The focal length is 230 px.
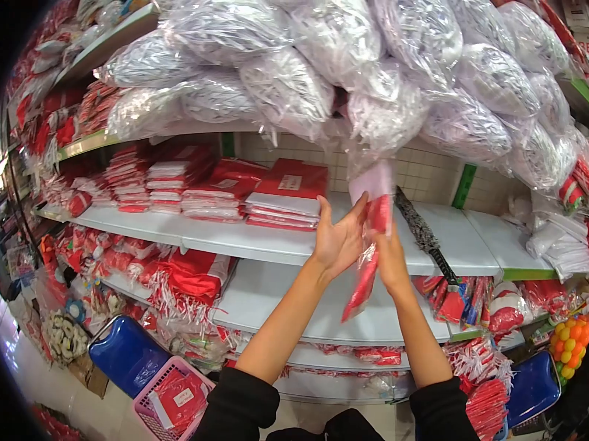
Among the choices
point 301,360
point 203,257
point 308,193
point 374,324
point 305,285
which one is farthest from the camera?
point 301,360

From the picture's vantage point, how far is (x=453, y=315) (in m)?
0.618

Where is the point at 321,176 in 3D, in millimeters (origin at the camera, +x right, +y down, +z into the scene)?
(78, -130, 664)

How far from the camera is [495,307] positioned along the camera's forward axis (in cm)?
55.4

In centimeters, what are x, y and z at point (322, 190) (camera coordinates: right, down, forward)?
(7.5, -8.4, 61.7)

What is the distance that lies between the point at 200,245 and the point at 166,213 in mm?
216

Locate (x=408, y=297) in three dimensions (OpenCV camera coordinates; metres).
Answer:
(0.169, 0.118, 0.296)

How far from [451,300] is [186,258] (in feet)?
3.123

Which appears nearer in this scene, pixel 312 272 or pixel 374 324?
pixel 312 272

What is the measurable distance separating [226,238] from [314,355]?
0.750 metres

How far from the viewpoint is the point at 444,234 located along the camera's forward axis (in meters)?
0.581

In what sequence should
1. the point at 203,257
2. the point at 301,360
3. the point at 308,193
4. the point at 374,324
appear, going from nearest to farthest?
the point at 308,193
the point at 374,324
the point at 203,257
the point at 301,360

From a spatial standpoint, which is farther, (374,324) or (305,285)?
(374,324)

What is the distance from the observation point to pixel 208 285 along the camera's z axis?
69.9 centimetres

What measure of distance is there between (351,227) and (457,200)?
62.9 cm

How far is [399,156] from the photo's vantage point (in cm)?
67.6

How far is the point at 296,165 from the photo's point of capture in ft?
2.385

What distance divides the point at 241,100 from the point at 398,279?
0.336m

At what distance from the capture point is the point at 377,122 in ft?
0.740

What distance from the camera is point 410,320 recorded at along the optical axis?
29.1 cm

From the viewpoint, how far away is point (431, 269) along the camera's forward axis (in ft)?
1.508

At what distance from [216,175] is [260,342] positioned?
1.935 ft
